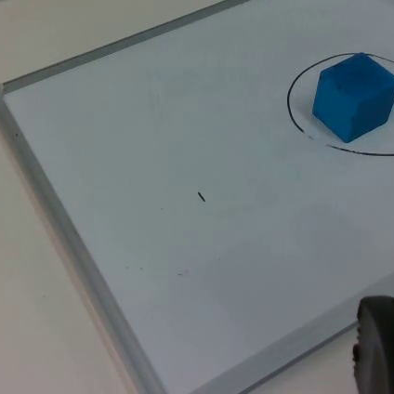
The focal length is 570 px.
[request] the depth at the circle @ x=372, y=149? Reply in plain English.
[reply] The circle @ x=372, y=149 is at a depth of 0.511 metres.
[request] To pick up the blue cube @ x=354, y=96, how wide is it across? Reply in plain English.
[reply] A grasp on the blue cube @ x=354, y=96 requires a jaw opening of about 0.074 metres.
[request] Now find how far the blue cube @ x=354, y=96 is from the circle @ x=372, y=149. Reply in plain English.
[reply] The blue cube @ x=354, y=96 lies at a distance from the circle @ x=372, y=149 of about 0.057 metres.
